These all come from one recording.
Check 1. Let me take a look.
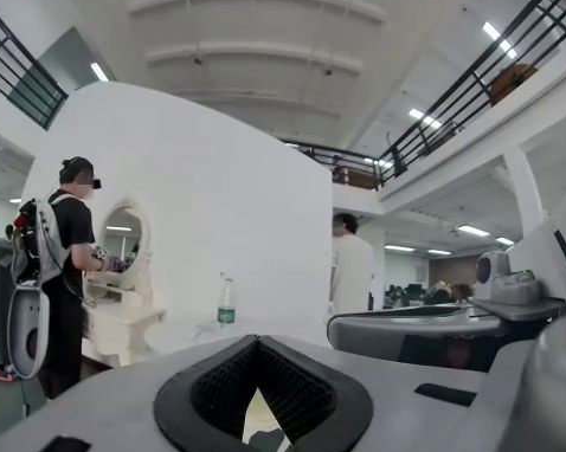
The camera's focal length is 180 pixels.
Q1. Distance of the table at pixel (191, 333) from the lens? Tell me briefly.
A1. Approximately 0.75 metres.

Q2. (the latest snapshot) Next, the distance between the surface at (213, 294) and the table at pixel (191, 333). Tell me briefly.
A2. Approximately 0.42 metres.

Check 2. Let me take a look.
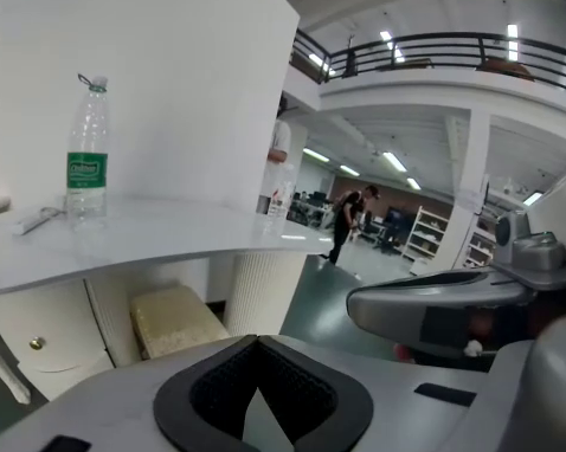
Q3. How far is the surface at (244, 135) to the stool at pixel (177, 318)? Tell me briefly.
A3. About 0.87 metres.

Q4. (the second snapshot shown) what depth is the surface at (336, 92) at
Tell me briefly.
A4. I'd say 2.64 metres.

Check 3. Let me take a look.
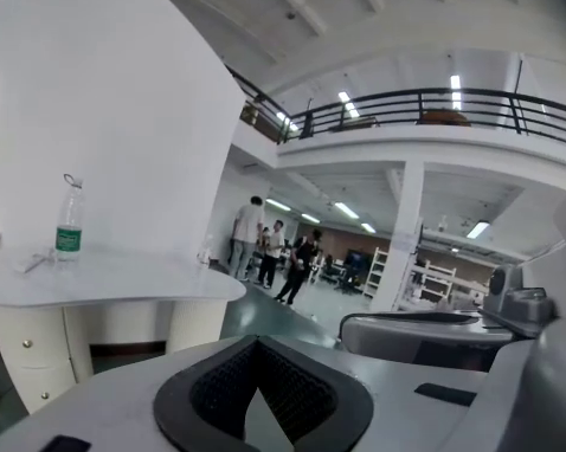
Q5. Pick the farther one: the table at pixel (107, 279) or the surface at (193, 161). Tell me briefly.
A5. The surface at (193, 161) is the more distant one.

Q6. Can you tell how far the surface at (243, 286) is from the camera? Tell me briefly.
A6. It's about 0.87 metres away.

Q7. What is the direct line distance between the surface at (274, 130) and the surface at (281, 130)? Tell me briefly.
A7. That's roughly 0.15 metres.

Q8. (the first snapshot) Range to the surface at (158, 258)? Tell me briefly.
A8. About 1.16 metres from the camera.

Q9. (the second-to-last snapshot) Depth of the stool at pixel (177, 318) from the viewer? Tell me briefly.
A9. It's about 0.49 metres away.

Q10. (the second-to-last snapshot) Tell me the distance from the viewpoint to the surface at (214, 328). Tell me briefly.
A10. Depth: 0.51 metres.

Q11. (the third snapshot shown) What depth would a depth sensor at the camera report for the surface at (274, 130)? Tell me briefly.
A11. I'd say 3.58 metres.

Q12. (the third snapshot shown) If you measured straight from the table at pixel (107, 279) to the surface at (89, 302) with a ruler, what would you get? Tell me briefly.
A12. The distance is about 0.17 metres.

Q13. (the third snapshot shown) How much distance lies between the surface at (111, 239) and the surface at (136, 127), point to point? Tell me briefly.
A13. About 0.60 metres, straight-line.

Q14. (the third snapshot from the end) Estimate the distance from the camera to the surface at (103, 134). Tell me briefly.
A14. About 1.27 metres from the camera.

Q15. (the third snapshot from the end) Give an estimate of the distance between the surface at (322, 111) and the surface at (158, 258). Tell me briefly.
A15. ~5.54 metres

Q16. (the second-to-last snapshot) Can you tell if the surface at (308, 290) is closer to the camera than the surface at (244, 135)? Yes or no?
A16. No.

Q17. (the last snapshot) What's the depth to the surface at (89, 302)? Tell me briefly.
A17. Close to 0.28 metres.

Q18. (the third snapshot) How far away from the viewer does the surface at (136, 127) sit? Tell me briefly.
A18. It's roughly 0.70 metres from the lens.

